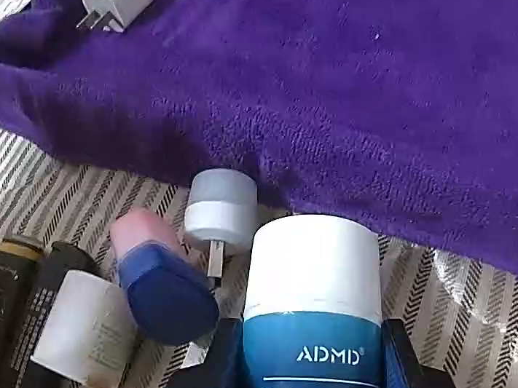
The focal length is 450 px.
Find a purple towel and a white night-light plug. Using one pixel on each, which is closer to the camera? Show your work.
Purple towel: at (376, 73), depth ≈ 17.5 cm
White night-light plug: at (223, 211), depth ≈ 13.1 cm
Depths: 13.1 < 17.5
Closer to the camera: white night-light plug
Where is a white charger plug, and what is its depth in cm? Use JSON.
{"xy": [117, 0], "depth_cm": 20.3}
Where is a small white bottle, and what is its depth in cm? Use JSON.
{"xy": [84, 327], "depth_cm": 11.2}
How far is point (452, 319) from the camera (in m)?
0.128
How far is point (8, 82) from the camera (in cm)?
16.2
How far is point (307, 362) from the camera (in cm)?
9.1
